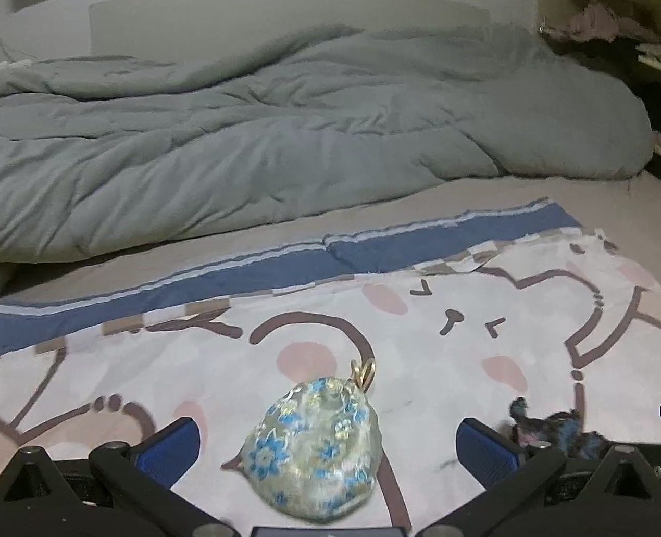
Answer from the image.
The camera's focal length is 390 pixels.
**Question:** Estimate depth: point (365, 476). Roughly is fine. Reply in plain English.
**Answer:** The depth of point (365, 476) is 0.20 m.

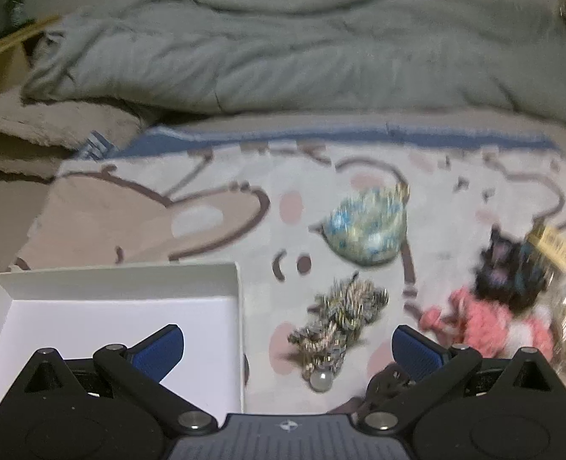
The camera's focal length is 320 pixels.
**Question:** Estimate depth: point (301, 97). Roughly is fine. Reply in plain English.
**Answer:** The depth of point (301, 97) is 0.56 m.

